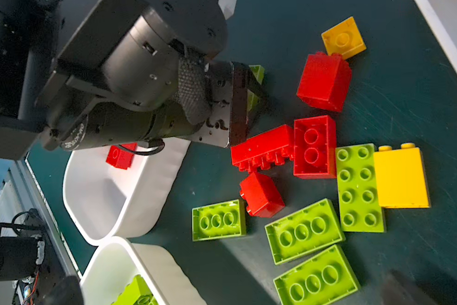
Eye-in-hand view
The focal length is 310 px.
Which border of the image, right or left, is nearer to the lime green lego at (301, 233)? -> right
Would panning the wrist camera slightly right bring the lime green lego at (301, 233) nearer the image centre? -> yes
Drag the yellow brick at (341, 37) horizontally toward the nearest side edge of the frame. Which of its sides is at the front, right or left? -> right
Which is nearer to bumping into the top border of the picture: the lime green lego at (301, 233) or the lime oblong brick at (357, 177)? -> the lime oblong brick
